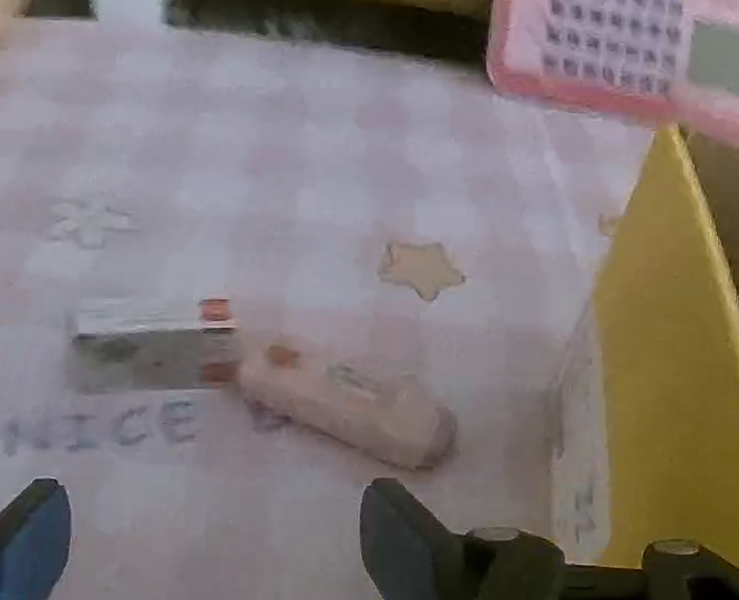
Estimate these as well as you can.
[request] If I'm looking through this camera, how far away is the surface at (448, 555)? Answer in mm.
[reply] 101 millimetres
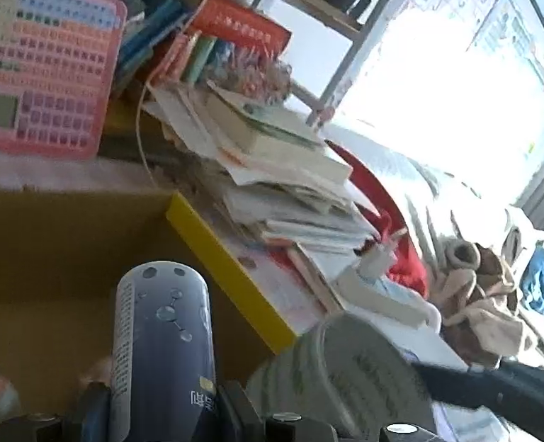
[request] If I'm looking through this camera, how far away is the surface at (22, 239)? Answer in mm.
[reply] 354 millimetres
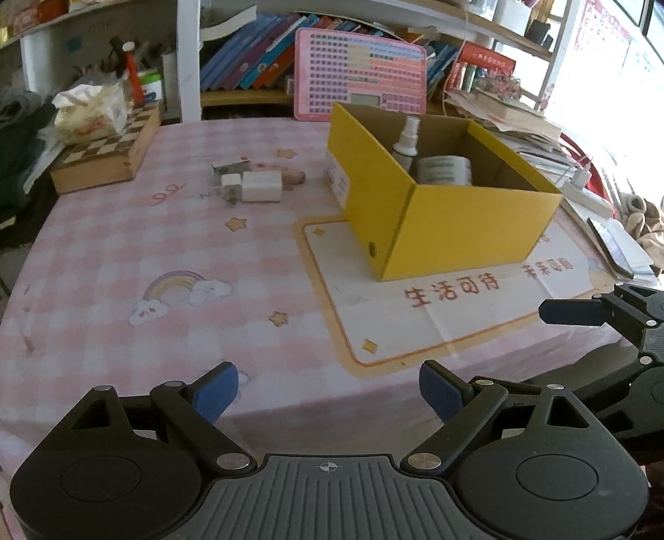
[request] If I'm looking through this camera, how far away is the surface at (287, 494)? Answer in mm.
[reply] 49 millimetres
